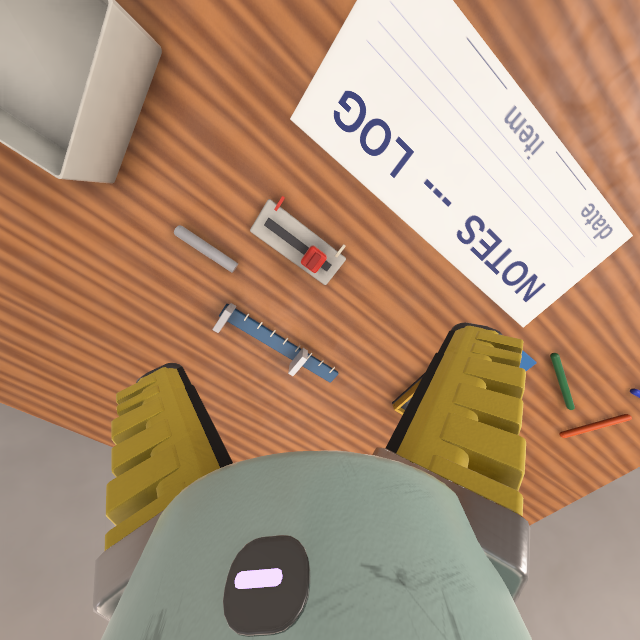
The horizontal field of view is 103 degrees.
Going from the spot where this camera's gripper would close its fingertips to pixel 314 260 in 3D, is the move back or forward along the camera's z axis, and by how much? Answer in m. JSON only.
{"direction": "forward", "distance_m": 0.208}

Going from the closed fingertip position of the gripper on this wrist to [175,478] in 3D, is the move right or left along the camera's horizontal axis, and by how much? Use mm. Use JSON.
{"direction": "left", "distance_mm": 33}

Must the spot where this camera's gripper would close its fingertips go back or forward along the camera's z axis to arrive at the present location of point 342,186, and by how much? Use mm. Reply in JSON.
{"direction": "forward", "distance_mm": 212}

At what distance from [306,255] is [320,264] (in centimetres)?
2.1

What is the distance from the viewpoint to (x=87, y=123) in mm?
244

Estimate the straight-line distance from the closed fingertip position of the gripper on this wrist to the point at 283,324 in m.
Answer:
0.30

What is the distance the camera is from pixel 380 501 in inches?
1.44

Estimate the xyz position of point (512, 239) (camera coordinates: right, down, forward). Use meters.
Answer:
(0.270, -0.113, 0.357)

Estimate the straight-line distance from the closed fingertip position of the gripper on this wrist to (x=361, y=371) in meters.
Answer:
0.35

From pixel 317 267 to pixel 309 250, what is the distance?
2.4 centimetres

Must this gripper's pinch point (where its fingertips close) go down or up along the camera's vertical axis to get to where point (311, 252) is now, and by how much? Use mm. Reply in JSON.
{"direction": "up", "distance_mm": 110}

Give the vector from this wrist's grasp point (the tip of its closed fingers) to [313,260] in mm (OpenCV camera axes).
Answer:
(-7, -99, 208)

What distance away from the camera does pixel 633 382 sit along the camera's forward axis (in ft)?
1.55

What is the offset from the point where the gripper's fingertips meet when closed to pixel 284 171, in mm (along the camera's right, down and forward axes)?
(-43, -210, 204)

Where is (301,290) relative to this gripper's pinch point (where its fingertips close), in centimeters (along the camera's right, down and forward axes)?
(-2.7, -6.8, 27.0)

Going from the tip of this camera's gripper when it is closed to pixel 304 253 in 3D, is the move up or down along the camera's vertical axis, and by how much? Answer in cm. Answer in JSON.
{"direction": "up", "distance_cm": 11.5}

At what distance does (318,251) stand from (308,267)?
2.4 centimetres

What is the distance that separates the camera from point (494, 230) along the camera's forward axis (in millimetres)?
352

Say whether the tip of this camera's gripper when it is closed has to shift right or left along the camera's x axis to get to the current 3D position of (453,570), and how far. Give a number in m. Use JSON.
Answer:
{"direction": "right", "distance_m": 0.019}

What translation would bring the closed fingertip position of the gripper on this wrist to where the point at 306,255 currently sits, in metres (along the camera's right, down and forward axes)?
(-0.016, -0.107, 0.212)
